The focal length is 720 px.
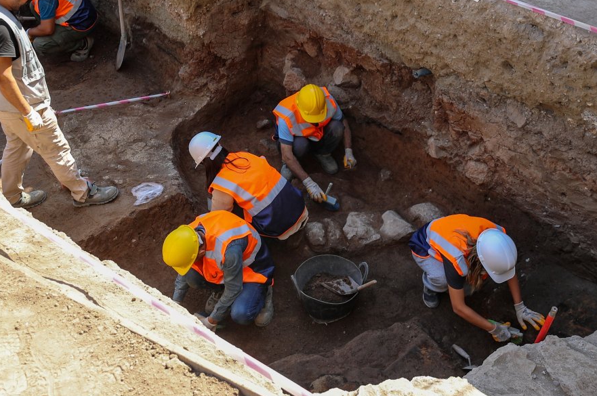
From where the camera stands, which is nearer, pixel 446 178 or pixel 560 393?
pixel 560 393

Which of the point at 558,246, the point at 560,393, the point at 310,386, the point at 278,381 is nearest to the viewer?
the point at 278,381

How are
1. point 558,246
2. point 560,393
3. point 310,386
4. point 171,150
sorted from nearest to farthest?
point 560,393 → point 310,386 → point 558,246 → point 171,150

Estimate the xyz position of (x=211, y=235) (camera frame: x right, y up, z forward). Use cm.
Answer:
(-54, -23, 451)

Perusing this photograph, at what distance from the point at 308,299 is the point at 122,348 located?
2.41m

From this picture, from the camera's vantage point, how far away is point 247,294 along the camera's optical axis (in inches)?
188

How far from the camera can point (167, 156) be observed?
594cm

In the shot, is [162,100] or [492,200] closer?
[492,200]

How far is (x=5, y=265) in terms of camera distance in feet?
9.82

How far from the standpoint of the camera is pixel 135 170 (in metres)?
5.80

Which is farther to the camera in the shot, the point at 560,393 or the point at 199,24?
the point at 199,24

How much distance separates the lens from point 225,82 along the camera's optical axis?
6592 mm

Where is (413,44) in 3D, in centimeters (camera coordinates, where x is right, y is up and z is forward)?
(87, 116, 540)

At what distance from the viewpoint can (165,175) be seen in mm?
5739

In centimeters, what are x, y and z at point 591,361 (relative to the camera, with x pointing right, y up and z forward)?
(134, -74, 342)

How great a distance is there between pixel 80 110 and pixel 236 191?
2.26 metres

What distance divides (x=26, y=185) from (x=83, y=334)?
3332mm

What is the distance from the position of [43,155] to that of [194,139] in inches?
41.5

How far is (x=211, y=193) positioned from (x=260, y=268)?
2.15 ft

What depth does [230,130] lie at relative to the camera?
21.9 ft

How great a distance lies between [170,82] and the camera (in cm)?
666

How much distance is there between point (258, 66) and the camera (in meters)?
6.83

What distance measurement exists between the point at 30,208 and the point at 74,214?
0.34m
